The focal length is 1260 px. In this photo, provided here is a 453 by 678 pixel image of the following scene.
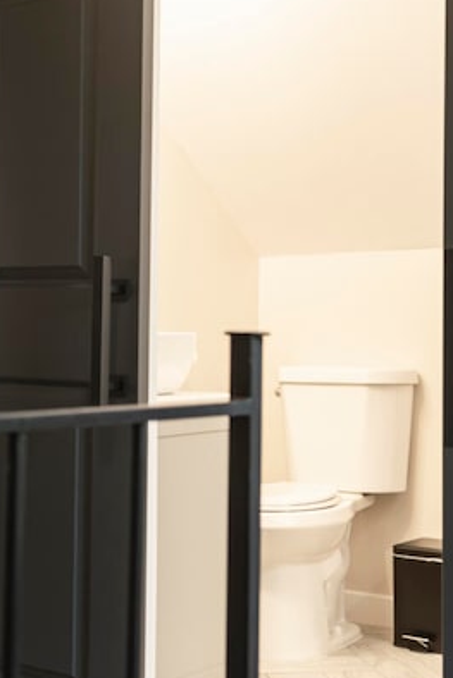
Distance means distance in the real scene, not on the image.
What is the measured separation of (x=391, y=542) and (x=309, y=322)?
79 centimetres

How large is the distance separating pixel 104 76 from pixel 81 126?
114 millimetres

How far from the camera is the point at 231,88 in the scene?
153 inches

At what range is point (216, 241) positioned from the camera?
14.1 ft

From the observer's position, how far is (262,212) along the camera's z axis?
14.1ft

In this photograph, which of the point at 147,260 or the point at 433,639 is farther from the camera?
the point at 433,639

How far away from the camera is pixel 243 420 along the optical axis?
1346 mm

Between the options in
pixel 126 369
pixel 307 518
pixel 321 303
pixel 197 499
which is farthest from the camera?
pixel 321 303

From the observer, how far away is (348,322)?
14.1ft

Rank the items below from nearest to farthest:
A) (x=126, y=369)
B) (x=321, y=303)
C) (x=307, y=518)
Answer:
(x=126, y=369) < (x=307, y=518) < (x=321, y=303)

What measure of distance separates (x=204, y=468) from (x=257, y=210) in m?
1.47

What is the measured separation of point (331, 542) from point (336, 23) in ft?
5.00

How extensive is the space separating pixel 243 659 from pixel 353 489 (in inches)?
109

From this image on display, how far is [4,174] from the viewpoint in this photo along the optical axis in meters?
2.71

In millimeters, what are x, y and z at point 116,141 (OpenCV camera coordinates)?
(-224, -400, 2534)

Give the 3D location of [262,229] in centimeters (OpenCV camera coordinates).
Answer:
(12, -38, 435)

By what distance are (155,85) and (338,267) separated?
184 centimetres

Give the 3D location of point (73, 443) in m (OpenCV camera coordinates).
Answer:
(-0.31, 0.21, 2.56)

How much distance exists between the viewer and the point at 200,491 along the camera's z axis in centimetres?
301

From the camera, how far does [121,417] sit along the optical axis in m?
1.19

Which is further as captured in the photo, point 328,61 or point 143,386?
point 328,61

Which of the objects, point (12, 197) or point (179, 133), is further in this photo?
point (179, 133)

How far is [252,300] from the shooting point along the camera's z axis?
4.46 meters
